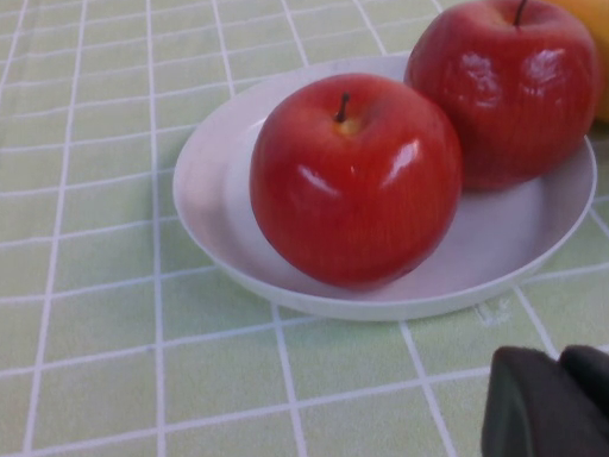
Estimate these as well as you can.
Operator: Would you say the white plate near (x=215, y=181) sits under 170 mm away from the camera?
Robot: no
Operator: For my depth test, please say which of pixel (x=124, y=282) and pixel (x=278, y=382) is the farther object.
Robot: pixel (x=124, y=282)
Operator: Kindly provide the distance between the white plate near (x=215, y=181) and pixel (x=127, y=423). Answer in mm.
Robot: 137
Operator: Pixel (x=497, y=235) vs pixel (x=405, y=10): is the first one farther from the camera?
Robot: no
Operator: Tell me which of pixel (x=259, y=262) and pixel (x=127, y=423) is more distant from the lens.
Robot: pixel (x=259, y=262)
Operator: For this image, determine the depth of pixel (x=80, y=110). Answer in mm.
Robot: 430
